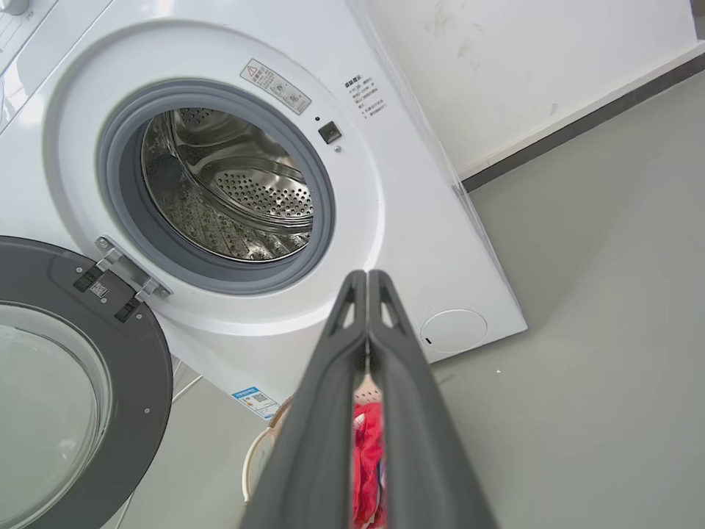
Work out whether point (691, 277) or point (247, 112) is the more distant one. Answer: point (691, 277)
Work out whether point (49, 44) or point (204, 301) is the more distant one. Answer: point (204, 301)
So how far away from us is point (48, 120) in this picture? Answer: 45.6 centimetres
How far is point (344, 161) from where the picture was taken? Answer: 47.6 centimetres
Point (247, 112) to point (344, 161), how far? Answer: 13.2 centimetres
